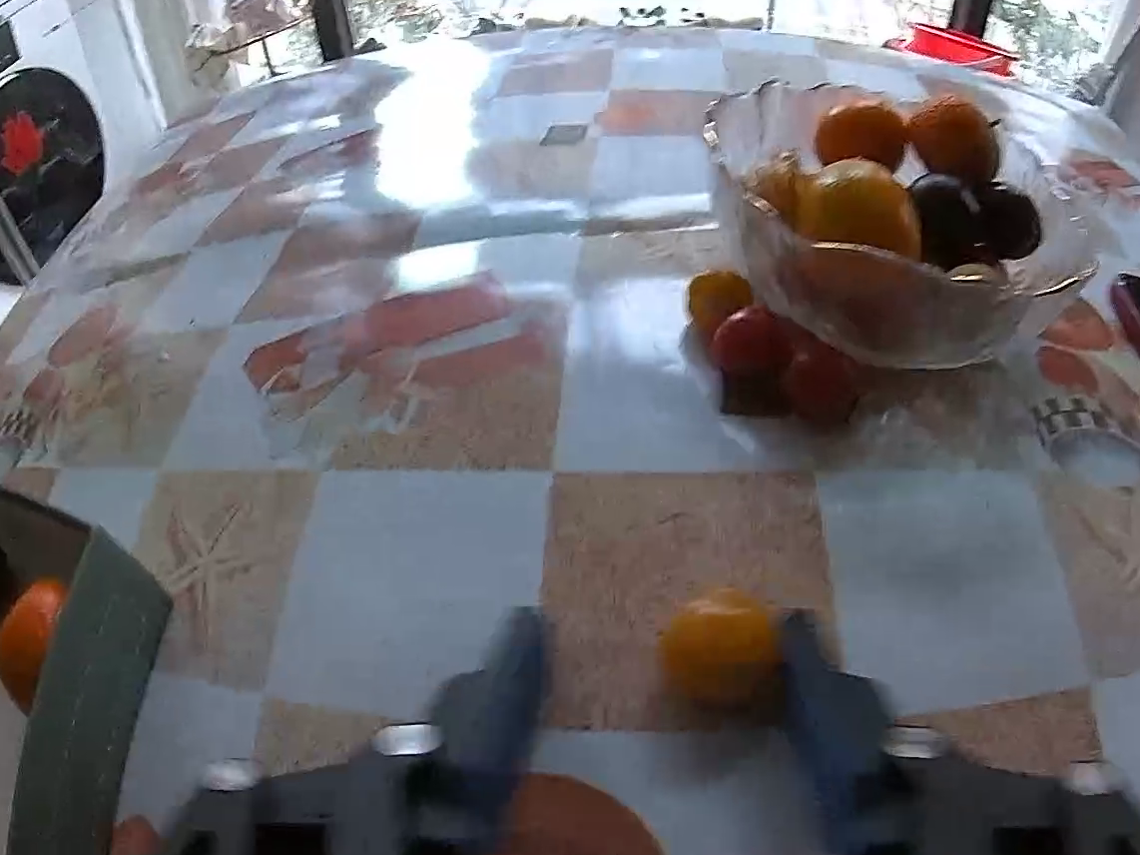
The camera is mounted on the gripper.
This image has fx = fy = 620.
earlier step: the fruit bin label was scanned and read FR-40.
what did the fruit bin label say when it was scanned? FR-40
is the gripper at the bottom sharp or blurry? pretty blurry
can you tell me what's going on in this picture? a gripper is reaching around a small orange-yellow fruit on a table with a checkered, beach-themed cover, with a bowl of fruit further back.
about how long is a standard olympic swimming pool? an olympic swimming pool is 50 meters long.
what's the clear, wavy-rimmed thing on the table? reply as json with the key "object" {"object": "glass bowl"}
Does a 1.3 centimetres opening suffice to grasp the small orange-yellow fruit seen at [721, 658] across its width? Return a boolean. False
